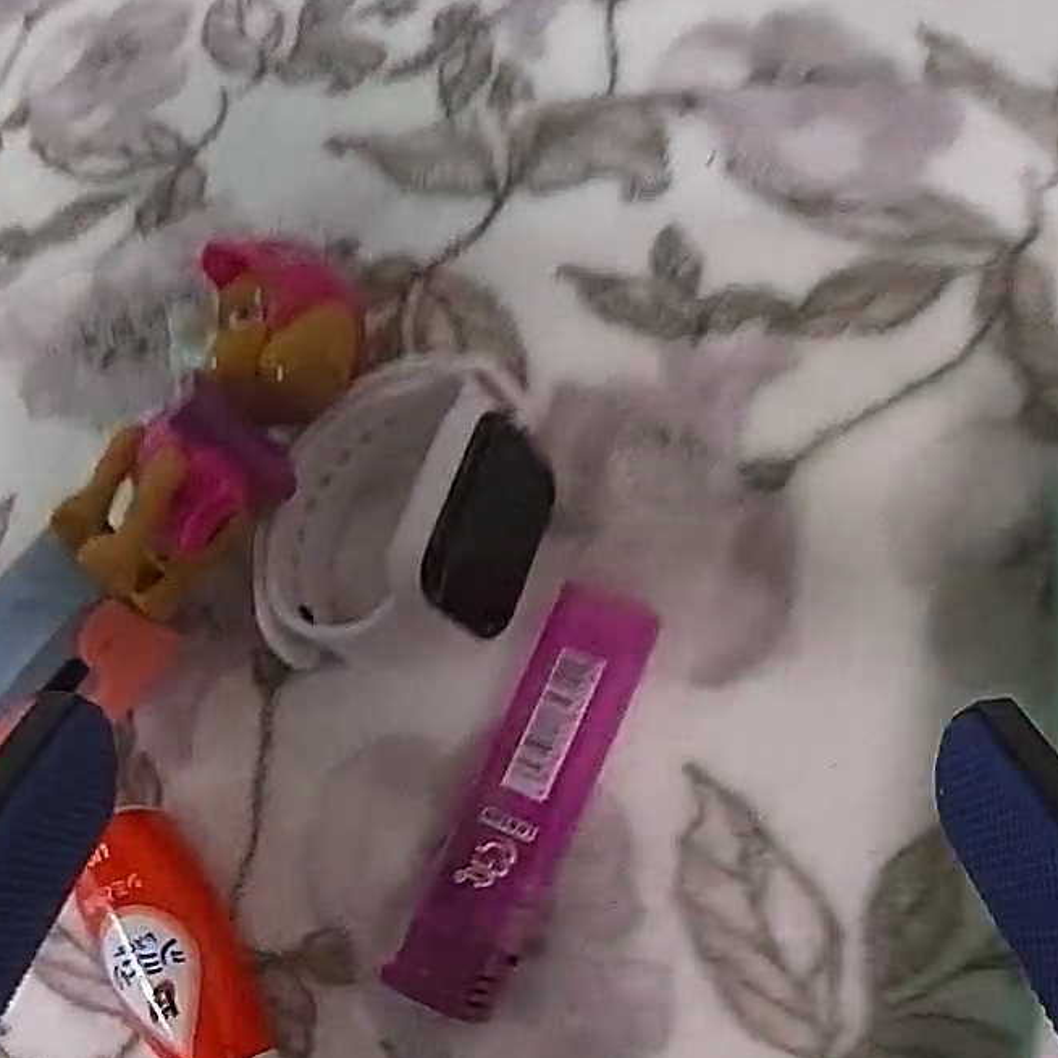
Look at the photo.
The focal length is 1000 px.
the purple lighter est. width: 1.9 cm
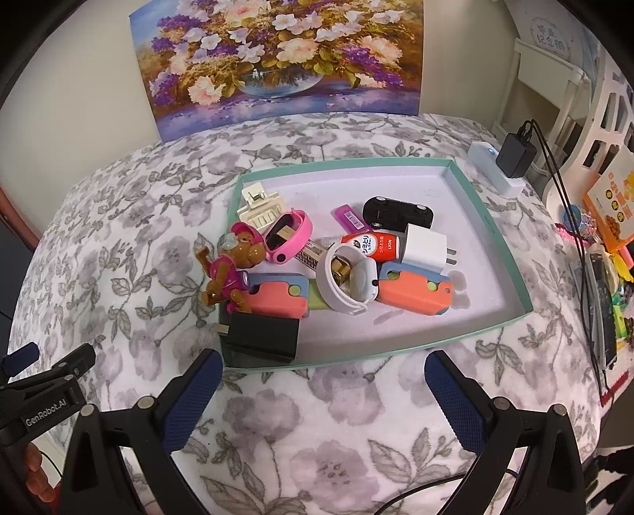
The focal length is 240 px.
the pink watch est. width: 5.7 cm
